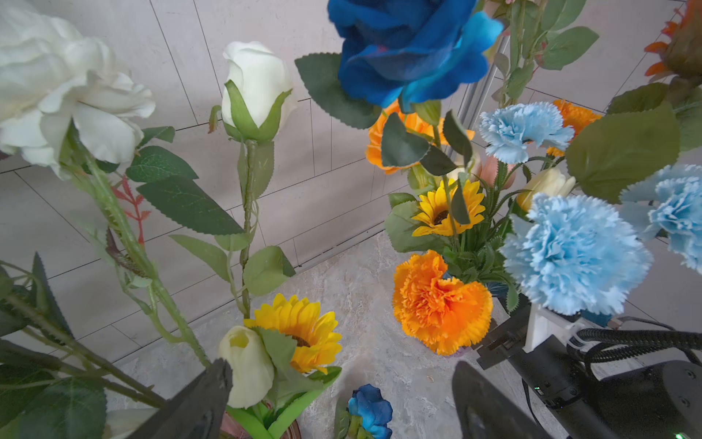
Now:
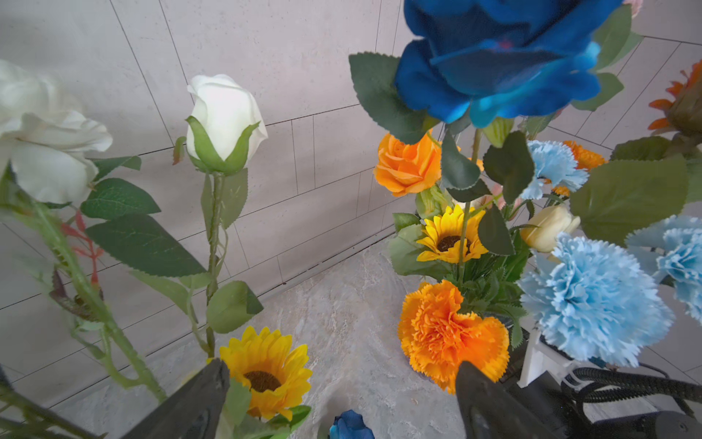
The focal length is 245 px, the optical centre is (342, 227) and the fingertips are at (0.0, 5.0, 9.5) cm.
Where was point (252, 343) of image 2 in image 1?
[282, 309]
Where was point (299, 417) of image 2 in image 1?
[332, 376]
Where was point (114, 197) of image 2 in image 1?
[156, 164]
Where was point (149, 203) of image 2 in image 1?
[188, 170]
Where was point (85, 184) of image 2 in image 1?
[133, 147]
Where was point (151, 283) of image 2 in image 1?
[192, 249]
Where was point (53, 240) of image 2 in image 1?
[106, 200]
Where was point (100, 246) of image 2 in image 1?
[151, 203]
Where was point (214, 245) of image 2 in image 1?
[248, 212]
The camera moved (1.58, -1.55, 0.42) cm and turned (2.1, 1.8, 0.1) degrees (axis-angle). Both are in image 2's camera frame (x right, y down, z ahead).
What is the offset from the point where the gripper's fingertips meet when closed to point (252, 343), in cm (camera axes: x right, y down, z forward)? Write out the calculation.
Same point in image 1: (282, 309)
Lens distortion: small
Corrected for the turn = (282, 309) rotated by (-2.1, -1.8, -0.1) degrees = (273, 320)
Shift in y = 320 - 343 = -23 px
Pixels from centre = 320 - 227 = 93 px
Depth = (focal length × move down - pixels from centre × move ahead) / shift = (245 × (-1.55) - 93 × 0.42) / (-23) = (-379.75 - 39.06) / (-23) = -418.81 / (-23) = 18.2 cm
Right of the camera ≈ -6.7 cm
Down from the camera ≈ 8.0 cm
Offset = (right, down, depth) - fingertips = (-6.7, 8.0, 18.2) - (0.0, 5.0, 9.5) = (-6.7, 3.0, 8.7) cm
Would closing now pinch that exact spot? no
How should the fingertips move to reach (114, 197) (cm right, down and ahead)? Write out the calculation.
Same point in image 1: (156, 164)
Lens distortion: small
Corrected for the turn = (156, 164) rotated by (-2.1, -1.8, -0.1) degrees = (145, 172)
Shift in x = 145 - 114 = 31 px
Pixels from centre = 145 - 342 = -197 px
Depth = (focal length × move right - pixels from centre × move ahead) / shift = (245 × 1.58 - (-197) × 0.42) / 31 = (387.1 - (-82.74)) / 31 = 469.84 / 31 = 15.2 cm
Right of the camera = (x - centre x) × depth / focal length = (114 - 342) × 15.2 / 245 = -14.1 cm
Down from the camera = (y - centre y) × depth / focal length = (197 - 227) × 15.2 / 245 = -1.9 cm
Offset = (right, down, depth) - fingertips = (-14.1, -1.9, 15.2) - (0.0, 5.0, 9.5) = (-14.1, -6.9, 5.7) cm
Would closing now pinch that exact spot? no
